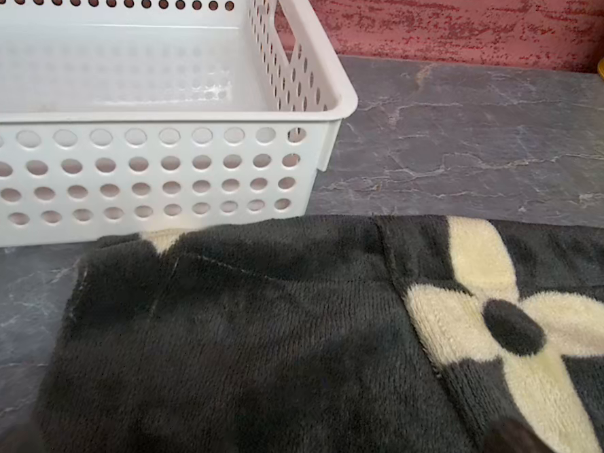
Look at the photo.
**How much further from the lens than pixel (35, 314) is pixel (514, 267)? [cm] Round it.**
6

**Give me the range from the camera to pixel (434, 171). [cm] Round it.**
33

**Relative to the camera, is pixel (354, 407) farther off than pixel (511, 50)? Answer yes or no.**
No.

**What distance separates pixel (266, 336) from the camera? [cm] Round it.**
22

